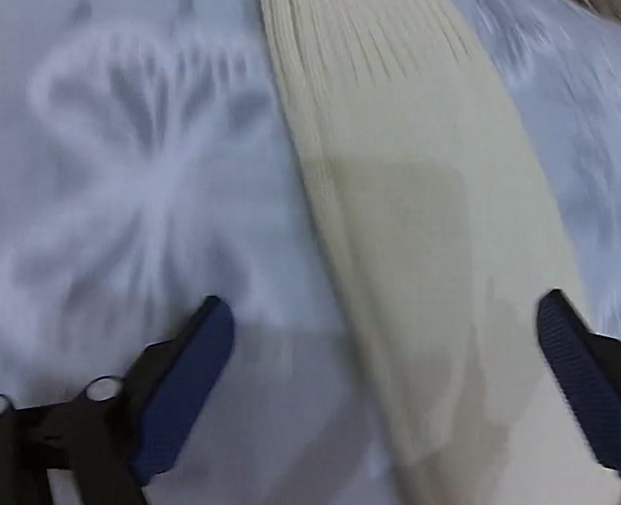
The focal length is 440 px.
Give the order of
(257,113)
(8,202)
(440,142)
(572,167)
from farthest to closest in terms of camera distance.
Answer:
(572,167) > (440,142) > (257,113) > (8,202)

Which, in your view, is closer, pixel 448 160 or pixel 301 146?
pixel 301 146

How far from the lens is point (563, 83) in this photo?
0.229 m

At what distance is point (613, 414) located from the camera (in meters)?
0.067

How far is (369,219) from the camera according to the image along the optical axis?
0.138 meters

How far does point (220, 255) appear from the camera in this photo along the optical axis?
0.120 meters

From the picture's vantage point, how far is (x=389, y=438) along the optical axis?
140 millimetres

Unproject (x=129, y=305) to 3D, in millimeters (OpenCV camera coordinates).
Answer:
(-47, 15, 107)

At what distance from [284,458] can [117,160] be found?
0.312 ft

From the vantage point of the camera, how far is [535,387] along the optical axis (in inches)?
6.51

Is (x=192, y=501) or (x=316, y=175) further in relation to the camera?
(x=316, y=175)

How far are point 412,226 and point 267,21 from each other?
0.276ft

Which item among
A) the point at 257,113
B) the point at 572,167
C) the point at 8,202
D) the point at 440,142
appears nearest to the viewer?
the point at 8,202

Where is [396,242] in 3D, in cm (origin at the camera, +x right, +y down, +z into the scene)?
(2.8, -0.3, 14.2)

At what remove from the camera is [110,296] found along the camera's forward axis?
10.5 cm

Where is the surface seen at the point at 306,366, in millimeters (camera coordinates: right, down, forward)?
(-2, 34, 129)

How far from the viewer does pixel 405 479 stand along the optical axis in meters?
0.141

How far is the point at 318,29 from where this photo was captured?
0.135 m

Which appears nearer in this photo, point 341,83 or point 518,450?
point 341,83

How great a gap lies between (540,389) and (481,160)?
0.338ft

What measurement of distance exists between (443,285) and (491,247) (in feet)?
0.097

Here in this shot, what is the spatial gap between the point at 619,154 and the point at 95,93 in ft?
1.071

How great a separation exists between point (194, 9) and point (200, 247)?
74 millimetres
